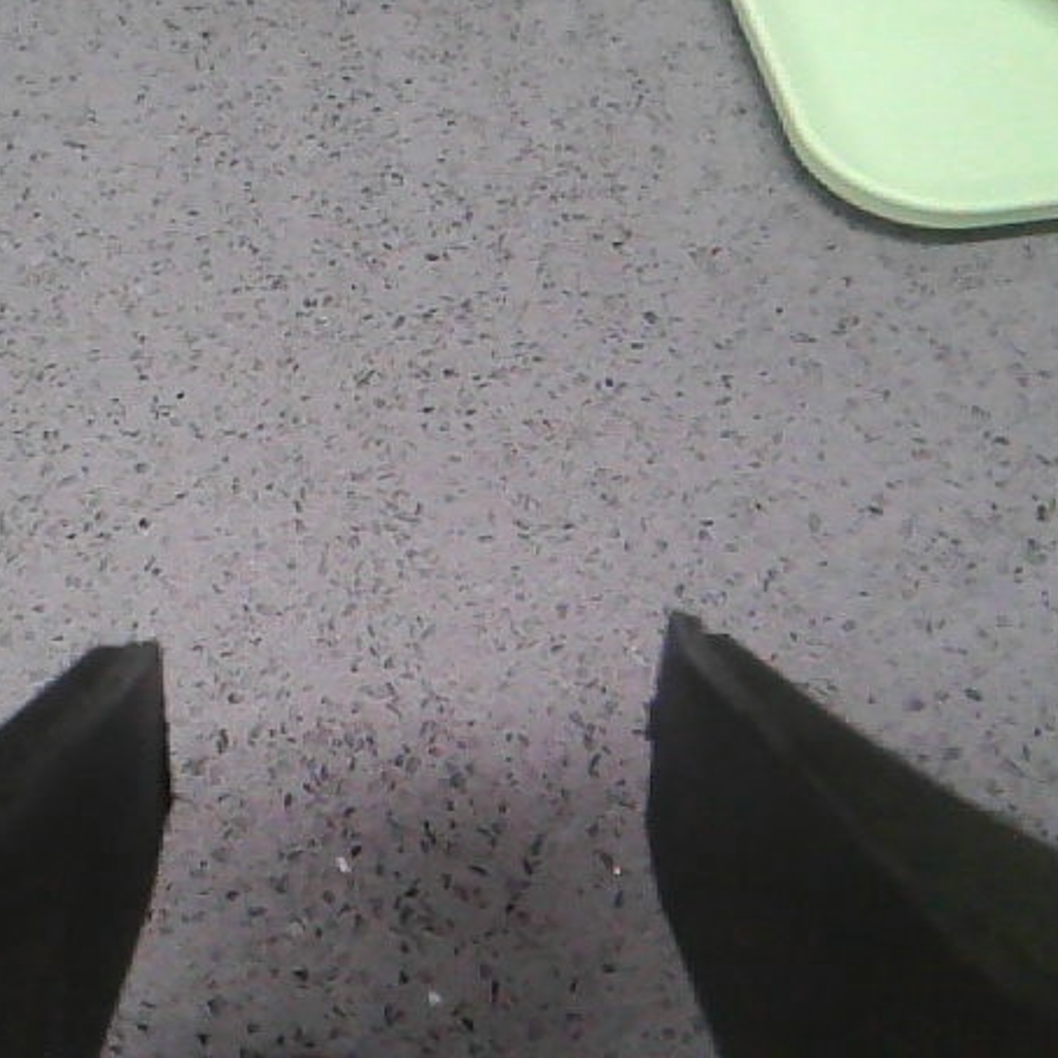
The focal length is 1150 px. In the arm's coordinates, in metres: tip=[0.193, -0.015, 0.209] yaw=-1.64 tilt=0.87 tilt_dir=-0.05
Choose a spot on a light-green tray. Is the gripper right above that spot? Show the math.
Light-green tray: pixel (954, 80)
Where the gripper would land: (385, 914)
Gap right in the picture ~ 0.142 m
Gap up in the picture ~ 0.205 m
Picture right, in the arm's axes = (cos(yaw), sin(yaw)) = (cos(-1.64), sin(-1.64)) = (-0.069, -0.998)
Picture up, in the arm's axes = (-sin(yaw), cos(yaw)) = (0.998, -0.069)
Move = gap right * picture right + gap up * picture up = 0.142 * (-0.069, -0.998) + 0.205 * (0.998, -0.069) = (0.195, -0.156) m
Goal = tip + move = (0.193, -0.015) + (0.195, -0.156) = (0.388, -0.171) m
Length of the move = sqrt(0.195**2 + (-0.156)**2) = 0.250 m
Lined up (within 0.02 m)? 0.250 >= 0.02, so no
